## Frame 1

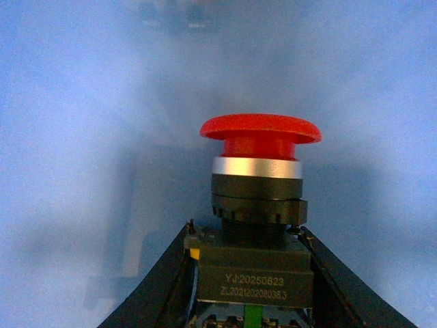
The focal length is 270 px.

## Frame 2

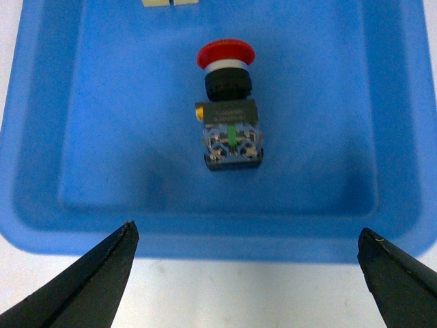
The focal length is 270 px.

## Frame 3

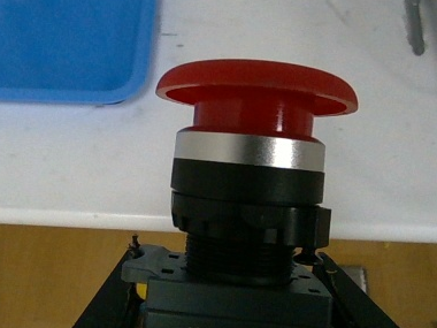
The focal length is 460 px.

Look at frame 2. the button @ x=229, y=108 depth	17.3 cm
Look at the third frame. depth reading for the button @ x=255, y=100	7.8 cm
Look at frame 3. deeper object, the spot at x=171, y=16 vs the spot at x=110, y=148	the spot at x=171, y=16
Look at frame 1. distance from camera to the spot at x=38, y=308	11.2 cm
